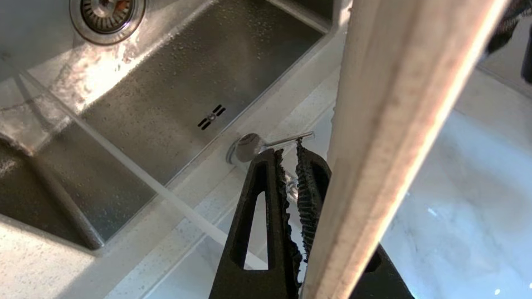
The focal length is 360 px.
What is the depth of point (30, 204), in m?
0.424
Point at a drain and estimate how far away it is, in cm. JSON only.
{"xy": [107, 0], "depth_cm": 49.8}
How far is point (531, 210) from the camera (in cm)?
55.2
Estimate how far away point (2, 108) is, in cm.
48.3
